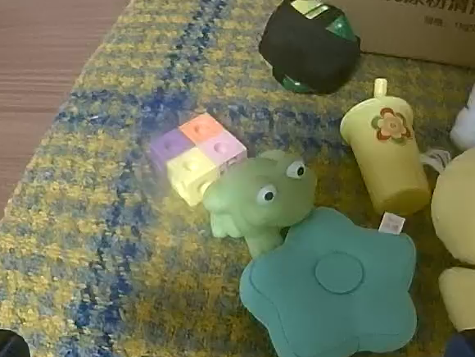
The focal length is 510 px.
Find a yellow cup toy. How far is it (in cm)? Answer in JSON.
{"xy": [376, 126], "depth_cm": 25.6}
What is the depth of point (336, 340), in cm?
19.8
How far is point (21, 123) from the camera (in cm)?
34.0
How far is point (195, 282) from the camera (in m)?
0.24
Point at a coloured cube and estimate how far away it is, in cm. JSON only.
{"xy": [190, 175], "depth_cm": 26.6}
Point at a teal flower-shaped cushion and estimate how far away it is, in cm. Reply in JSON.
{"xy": [331, 293], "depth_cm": 20.9}
